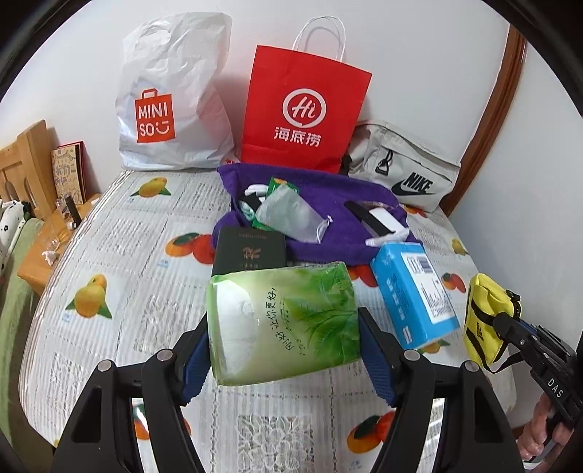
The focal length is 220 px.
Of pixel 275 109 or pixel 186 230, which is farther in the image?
pixel 275 109

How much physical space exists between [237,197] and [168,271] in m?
0.155

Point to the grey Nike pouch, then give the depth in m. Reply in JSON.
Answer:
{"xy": [405, 164], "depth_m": 0.447}

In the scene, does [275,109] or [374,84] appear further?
[374,84]

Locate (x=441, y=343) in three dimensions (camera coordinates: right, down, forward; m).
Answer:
(0.247, 0.146, 0.277)

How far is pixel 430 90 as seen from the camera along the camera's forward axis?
1.328ft

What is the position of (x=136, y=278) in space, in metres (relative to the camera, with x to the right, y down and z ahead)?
(-0.196, 0.033, 0.241)

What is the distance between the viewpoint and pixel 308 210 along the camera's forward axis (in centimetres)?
35.9

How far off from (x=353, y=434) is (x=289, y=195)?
34.4 cm

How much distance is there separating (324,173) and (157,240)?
0.344 metres

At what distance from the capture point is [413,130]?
0.509 metres

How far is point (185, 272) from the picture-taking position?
26.8 centimetres

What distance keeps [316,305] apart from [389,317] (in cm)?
24.2

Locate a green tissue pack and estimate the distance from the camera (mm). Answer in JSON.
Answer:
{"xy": [282, 324], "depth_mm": 98}

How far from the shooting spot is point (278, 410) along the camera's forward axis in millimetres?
188

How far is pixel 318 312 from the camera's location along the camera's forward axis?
0.342 ft

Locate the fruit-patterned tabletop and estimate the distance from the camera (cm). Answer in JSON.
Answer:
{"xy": [120, 255], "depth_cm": 25.4}

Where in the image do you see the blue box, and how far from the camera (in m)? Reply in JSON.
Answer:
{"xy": [415, 295], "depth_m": 0.254}

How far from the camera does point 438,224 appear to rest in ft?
1.735

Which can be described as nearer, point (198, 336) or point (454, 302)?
point (198, 336)

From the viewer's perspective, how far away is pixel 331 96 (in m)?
0.350

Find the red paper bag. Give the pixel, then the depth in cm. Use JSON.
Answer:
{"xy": [306, 109], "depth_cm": 37.2}
